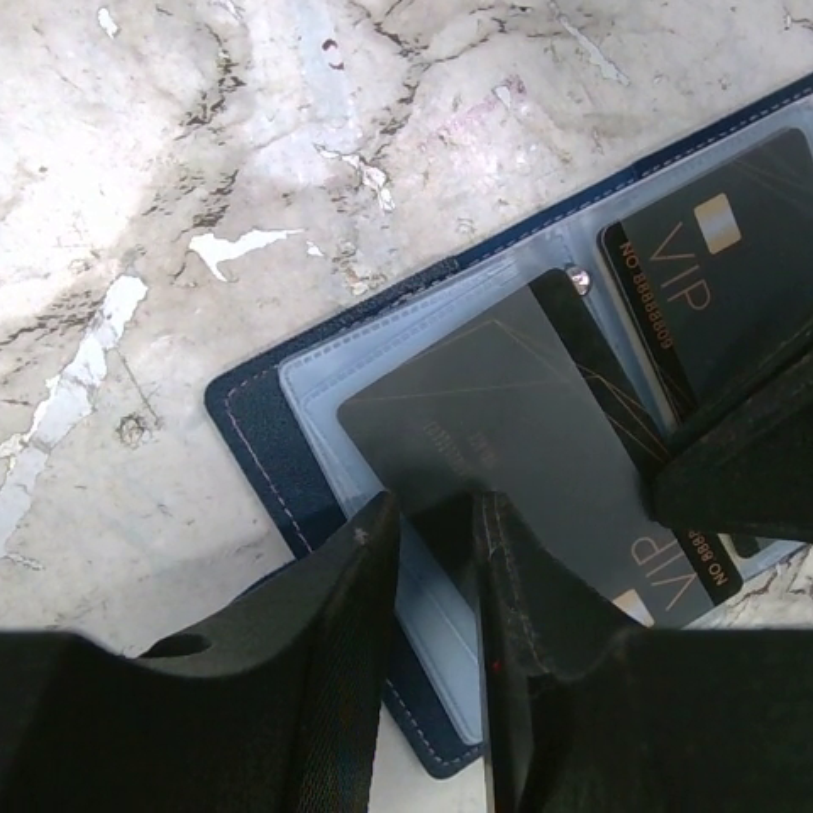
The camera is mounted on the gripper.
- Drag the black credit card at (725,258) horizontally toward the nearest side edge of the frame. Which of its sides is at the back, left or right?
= left
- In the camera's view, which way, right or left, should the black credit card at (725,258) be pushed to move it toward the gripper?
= left
